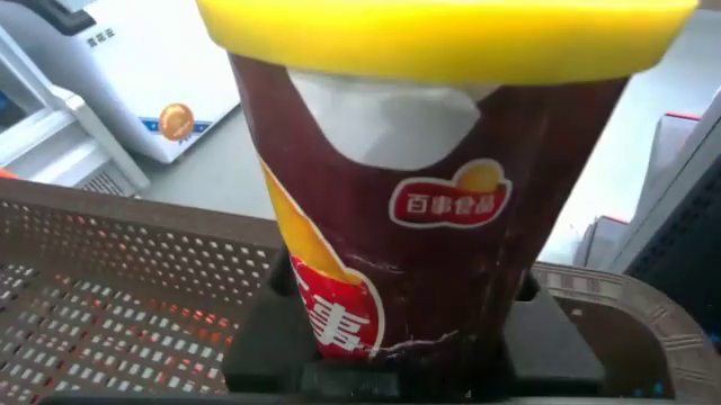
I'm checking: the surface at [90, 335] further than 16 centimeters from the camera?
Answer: Yes.
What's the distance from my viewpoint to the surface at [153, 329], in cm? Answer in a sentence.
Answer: The surface at [153, 329] appears at a camera distance of 26 centimeters.
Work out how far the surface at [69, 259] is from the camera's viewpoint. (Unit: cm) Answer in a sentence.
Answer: The distance between the lens and the surface at [69, 259] is 29 centimeters.
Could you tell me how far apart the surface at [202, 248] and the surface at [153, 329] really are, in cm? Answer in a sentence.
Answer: Going straight from the surface at [202, 248] to the surface at [153, 329] covers 9 centimeters.
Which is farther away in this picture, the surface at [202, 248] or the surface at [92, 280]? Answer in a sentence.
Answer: Of the surface at [202, 248] and the surface at [92, 280], the more distant from the viewpoint is the surface at [92, 280].
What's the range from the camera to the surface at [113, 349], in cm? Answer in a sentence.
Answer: The depth of the surface at [113, 349] is 25 centimeters.
